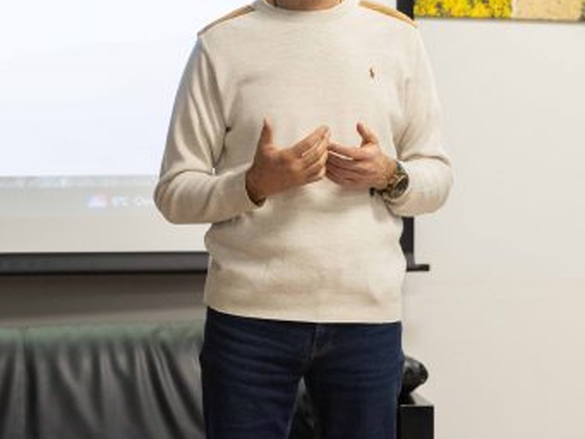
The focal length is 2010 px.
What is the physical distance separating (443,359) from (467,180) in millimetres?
532

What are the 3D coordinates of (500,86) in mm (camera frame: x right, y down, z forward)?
(609, -390, 5903)

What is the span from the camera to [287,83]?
3.67 meters

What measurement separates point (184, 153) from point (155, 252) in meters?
1.88

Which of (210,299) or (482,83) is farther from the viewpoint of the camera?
(482,83)

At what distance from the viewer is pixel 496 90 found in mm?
5898

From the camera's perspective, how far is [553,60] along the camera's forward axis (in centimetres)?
591

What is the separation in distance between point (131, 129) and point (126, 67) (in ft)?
0.56

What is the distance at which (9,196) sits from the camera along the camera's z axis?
552 cm

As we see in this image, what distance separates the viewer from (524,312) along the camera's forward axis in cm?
597

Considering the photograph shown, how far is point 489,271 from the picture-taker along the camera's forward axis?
5.94 meters

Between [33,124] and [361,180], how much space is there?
2132 mm

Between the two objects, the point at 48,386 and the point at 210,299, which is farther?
the point at 48,386

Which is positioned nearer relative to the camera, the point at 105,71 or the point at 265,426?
the point at 265,426

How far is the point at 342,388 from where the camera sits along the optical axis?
368 cm

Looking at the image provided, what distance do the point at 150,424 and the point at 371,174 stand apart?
6.73 ft

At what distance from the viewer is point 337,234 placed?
12.0ft

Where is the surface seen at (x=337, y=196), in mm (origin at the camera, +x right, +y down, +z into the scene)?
(81, -42, 3652)

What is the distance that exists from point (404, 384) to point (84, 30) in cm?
135

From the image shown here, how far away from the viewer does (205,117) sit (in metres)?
3.72

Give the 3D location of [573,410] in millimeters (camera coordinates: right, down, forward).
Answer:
(839, 571, 6014)
